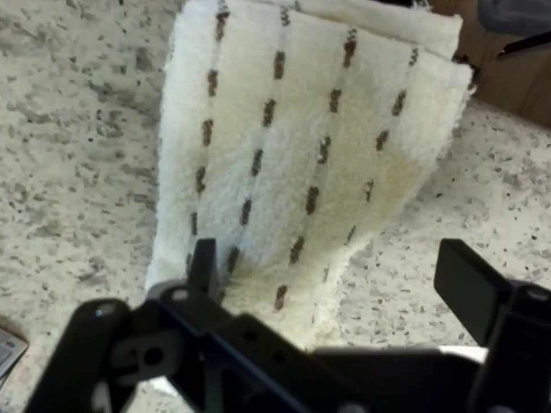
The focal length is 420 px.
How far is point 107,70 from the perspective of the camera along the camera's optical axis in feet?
0.561

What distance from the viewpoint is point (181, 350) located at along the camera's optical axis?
113 mm

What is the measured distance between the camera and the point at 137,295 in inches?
7.59

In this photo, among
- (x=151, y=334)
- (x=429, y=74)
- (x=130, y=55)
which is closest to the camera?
(x=151, y=334)

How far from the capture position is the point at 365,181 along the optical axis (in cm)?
15.0

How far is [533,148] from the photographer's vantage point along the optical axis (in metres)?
0.198

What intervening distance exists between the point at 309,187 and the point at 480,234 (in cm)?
10.5

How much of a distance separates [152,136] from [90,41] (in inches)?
1.77

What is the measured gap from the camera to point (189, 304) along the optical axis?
0.363ft

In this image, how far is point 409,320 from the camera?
216mm

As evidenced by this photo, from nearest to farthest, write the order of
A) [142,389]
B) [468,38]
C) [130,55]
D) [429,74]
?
[429,74] < [130,55] < [142,389] < [468,38]

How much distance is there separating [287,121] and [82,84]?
9.3cm

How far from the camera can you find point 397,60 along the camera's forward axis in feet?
0.432

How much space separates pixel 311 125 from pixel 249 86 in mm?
24

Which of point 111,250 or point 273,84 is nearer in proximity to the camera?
point 273,84

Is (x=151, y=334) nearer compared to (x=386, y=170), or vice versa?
(x=151, y=334)

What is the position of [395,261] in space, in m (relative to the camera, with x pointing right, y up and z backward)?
(0.057, -0.027, -0.206)

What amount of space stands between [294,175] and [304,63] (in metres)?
0.036

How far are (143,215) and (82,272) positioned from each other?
0.128 ft

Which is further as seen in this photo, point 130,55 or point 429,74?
point 130,55

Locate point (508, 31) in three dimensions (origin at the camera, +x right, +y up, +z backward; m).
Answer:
(0.535, 0.403, -1.014)

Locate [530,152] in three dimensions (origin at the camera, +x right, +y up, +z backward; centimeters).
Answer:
(11.4, 2.4, -19.8)

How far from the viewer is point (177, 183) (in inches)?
6.00
